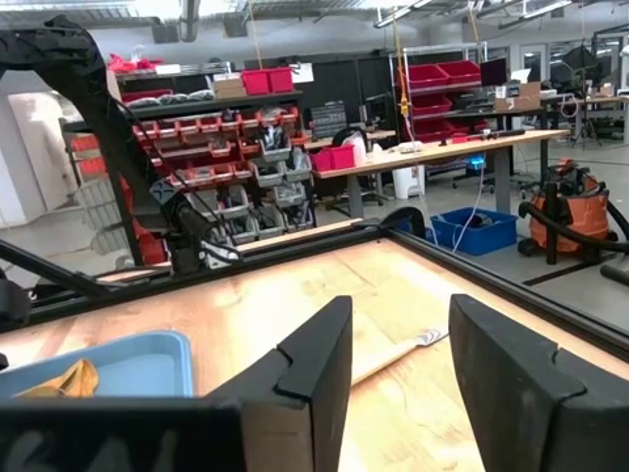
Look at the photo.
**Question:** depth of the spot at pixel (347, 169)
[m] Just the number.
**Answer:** 2.32

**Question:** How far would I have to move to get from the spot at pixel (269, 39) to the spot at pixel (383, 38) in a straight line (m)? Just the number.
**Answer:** 1.32

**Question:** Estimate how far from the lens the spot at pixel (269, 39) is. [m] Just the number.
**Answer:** 4.88

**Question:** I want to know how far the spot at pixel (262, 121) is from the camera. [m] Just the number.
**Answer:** 2.21

